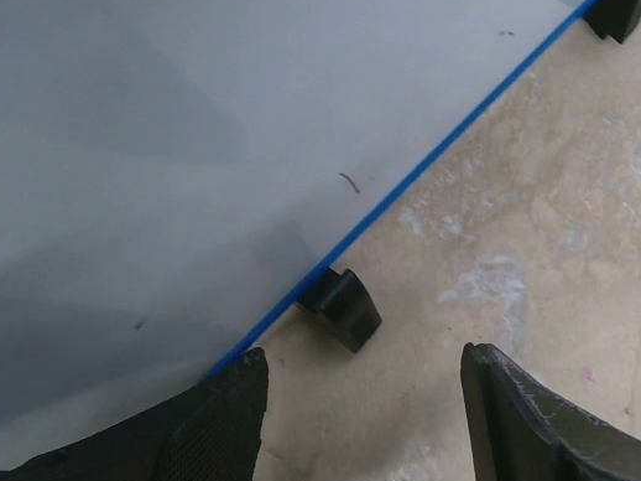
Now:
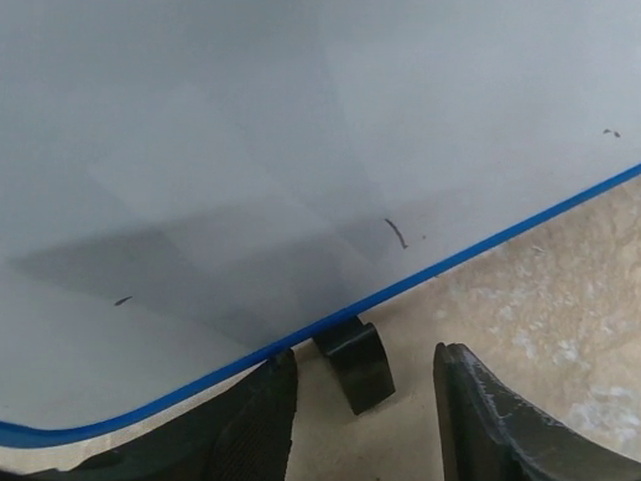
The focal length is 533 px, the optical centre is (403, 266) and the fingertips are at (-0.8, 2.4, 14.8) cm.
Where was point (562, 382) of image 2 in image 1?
[449, 254]
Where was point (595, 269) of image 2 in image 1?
[472, 148]
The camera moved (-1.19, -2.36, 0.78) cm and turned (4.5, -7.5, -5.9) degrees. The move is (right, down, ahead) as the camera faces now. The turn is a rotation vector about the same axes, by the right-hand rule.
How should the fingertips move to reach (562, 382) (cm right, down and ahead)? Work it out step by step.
In image 1: (449, 254)
Lens distortion: small
With the camera's turn undone = (449, 254) rotated by (-4.5, 7.5, 5.9) degrees = (519, 305)
Shift in y = 305 - 382 = -77 px
Pixels from centre = 305 - 266 = 39 px
Depth = (focal length * move down - pixels from centre * move ahead) / shift = (533 * (-2.36) - 39 * 0.78) / (-77) = (-1257.88 - 30.42) / (-77) = -1288.3 / (-77) = 16.7 cm
Right of the camera = (x - centre x) * depth / focal length = (562 - 403) * 16.7 / 533 = 5.0 cm
Down from the camera = (y - centre y) * depth / focal length = (382 - 266) * 16.7 / 533 = 3.6 cm
From the fingertips = (right, down, depth) - fingertips = (5.0, 3.6, 16.7) - (-0.8, 2.4, 14.8) = (5.8, 1.2, 1.9) cm
Would the fingertips close on that exact spot? no
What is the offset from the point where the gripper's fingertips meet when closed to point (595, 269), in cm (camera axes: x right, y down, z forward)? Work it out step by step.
In image 1: (472, 148)
Lens distortion: small
With the camera's turn undone = (472, 148) rotated by (-4.5, 7.5, 5.9) degrees = (553, 200)
Shift in y = 200 - 269 = -69 px
Pixels from centre = 200 - 266 = -66 px
Depth = (focal length * move down - pixels from centre * move ahead) / shift = (533 * (-2.36) - (-66) * 0.78) / (-69) = (-1257.88 - (-51.48)) / (-69) = -1206.4 / (-69) = 17.5 cm
Right of the camera = (x - centre x) * depth / focal length = (595 - 403) * 17.5 / 533 = 6.3 cm
Down from the camera = (y - centre y) * depth / focal length = (269 - 266) * 17.5 / 533 = 0.1 cm
From the fingertips = (right, down, depth) - fingertips = (6.3, 0.1, 17.5) - (-0.8, 2.4, 14.8) = (7.1, -2.3, 2.7) cm
Would the fingertips close on that exact spot? no
